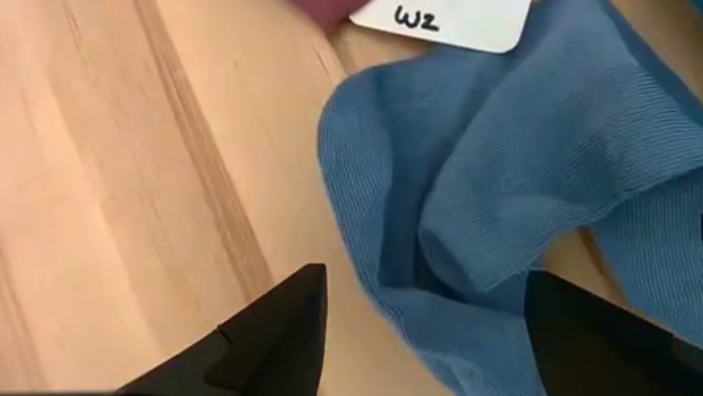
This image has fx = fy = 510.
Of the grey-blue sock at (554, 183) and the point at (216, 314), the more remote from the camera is the point at (216, 314).
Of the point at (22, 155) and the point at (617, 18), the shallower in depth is the point at (617, 18).
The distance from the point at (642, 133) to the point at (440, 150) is 2 in.
